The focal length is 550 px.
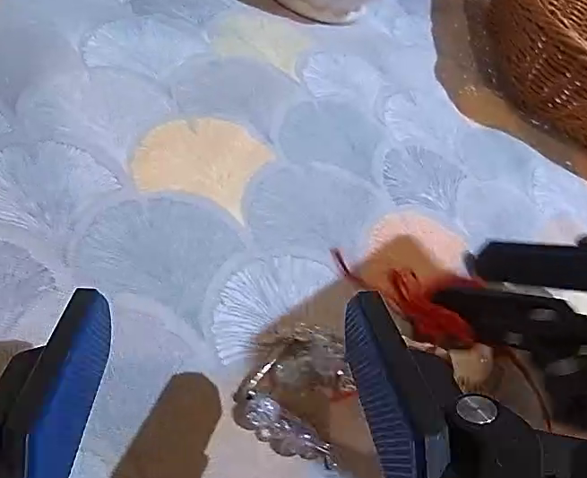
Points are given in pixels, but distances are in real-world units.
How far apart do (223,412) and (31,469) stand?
3.47 inches

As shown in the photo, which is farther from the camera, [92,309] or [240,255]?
[240,255]

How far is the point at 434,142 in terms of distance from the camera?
0.274 m

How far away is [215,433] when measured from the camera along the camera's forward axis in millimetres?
151

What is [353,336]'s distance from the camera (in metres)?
0.120

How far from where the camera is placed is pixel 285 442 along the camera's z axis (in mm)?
157

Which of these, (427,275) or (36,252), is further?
(427,275)

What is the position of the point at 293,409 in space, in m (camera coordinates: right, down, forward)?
(0.001, 0.052, 0.164)

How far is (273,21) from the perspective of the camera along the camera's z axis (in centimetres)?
28.3

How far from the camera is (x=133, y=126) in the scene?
0.668ft

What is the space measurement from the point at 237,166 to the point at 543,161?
198 millimetres

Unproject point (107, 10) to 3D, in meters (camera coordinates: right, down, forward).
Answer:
(-0.088, -0.108, 0.237)

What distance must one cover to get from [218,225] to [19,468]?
131 mm

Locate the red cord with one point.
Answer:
(423, 298)

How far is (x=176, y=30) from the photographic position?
0.809ft

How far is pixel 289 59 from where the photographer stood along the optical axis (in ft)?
0.880

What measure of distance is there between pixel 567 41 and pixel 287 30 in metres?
0.158

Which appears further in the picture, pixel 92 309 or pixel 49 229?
pixel 49 229
